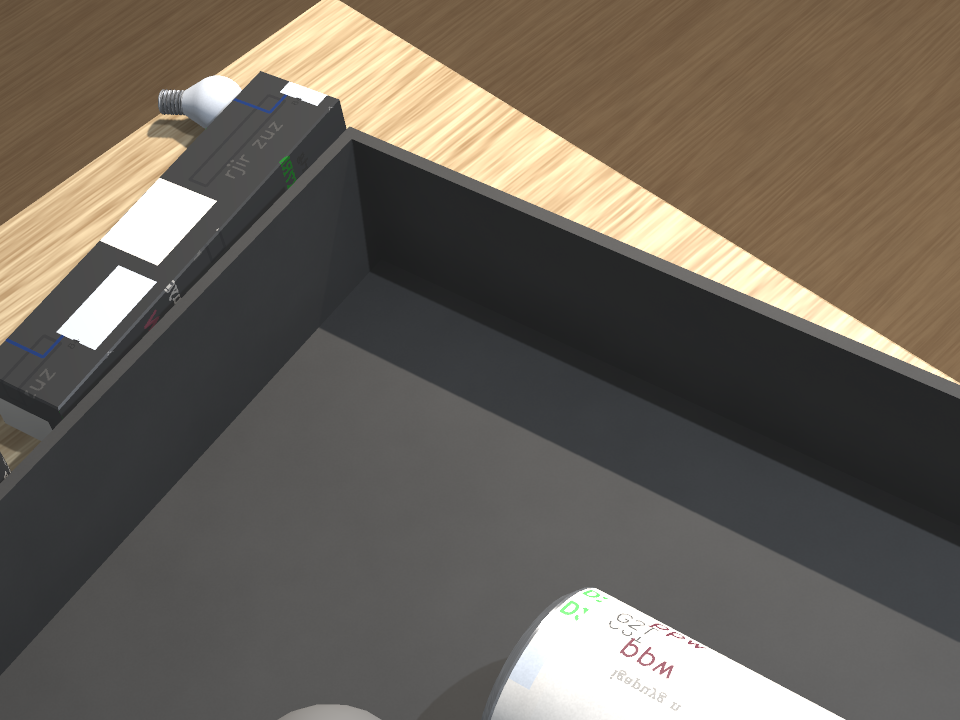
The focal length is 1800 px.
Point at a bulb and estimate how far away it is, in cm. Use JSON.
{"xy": [200, 99], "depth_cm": 82.4}
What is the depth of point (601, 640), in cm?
56.2
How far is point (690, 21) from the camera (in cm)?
180.1
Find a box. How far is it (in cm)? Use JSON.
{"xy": [162, 248], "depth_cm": 74.7}
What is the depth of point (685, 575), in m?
0.658
